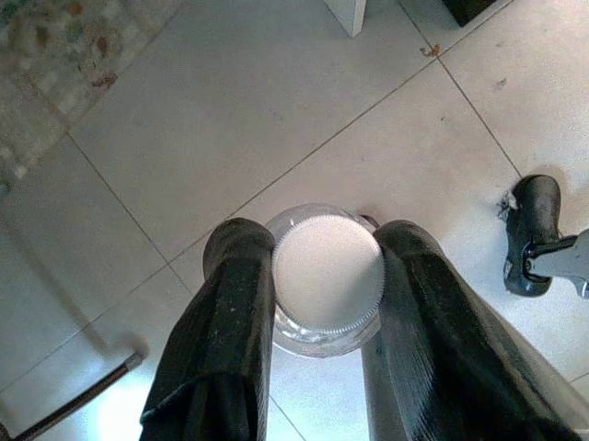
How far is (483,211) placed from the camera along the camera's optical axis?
24.54 inches

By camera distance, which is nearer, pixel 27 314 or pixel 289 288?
pixel 289 288

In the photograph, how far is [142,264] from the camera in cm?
73.9

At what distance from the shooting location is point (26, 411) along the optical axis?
853mm

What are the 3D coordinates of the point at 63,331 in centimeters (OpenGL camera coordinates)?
(-50.6, -24.2, -80.2)

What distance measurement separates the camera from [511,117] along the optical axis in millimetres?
597

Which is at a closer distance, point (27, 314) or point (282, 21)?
point (282, 21)

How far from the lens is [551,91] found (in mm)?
587

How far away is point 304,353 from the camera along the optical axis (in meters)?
0.112

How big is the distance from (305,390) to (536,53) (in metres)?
0.696

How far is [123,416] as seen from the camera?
31.97 inches

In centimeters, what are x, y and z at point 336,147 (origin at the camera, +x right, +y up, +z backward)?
(6.3, 12.1, -64.0)

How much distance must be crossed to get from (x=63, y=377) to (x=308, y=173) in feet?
2.315

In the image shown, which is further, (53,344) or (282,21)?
(53,344)

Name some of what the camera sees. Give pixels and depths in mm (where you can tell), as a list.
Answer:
- white ribbed cap [329, 277]: 87 mm
- clear bottle [327, 335]

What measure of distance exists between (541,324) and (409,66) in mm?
485

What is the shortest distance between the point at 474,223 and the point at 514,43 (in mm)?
286

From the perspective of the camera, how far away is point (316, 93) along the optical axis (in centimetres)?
62.9
